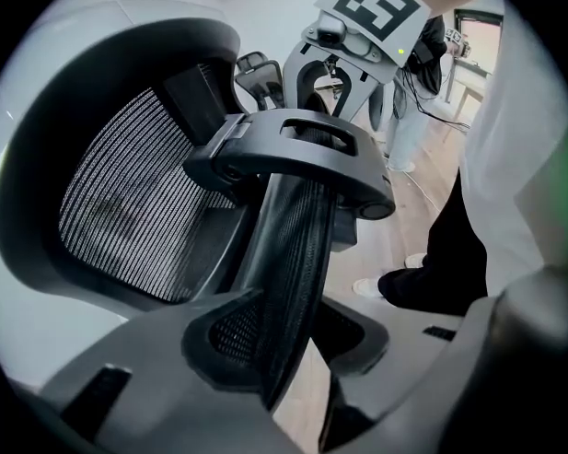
The spot at pixel (379,259) lies at roughly 73.1 cm from the camera.
The spot at pixel (374,304) and the spot at pixel (379,259) sit about 26.6 cm from each other.
The image puts the spot at pixel (352,260) at a depth of 79.2 cm.
In this image, the depth of the spot at pixel (346,267) is roughly 78.6 cm.
The spot at pixel (407,237) has a depth from the camera of 71.2 cm.
Going straight from the spot at pixel (352,260) to the spot at pixel (391,313) covers 38.7 cm.
